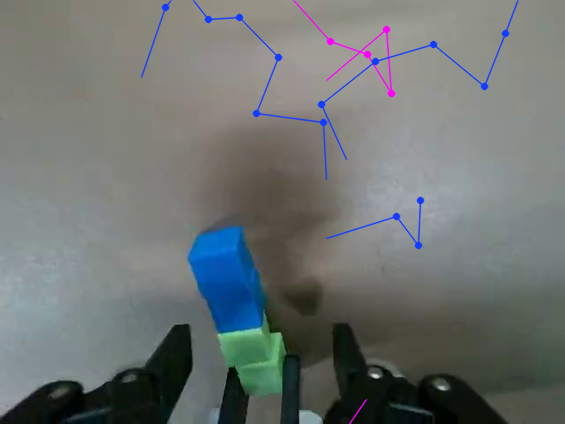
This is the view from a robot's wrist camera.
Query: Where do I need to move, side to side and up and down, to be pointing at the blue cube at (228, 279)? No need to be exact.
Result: left: 11 millimetres, then up: 35 millimetres
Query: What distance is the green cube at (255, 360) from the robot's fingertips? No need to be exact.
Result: 21 millimetres
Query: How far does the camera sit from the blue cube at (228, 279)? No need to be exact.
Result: 121 millimetres
